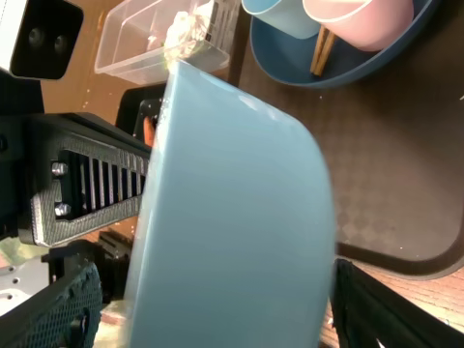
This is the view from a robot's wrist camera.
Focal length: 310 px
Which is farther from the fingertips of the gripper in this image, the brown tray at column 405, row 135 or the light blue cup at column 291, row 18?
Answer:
the light blue cup
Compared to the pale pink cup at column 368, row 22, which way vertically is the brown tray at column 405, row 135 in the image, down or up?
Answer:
down
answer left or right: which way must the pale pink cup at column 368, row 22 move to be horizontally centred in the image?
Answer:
left
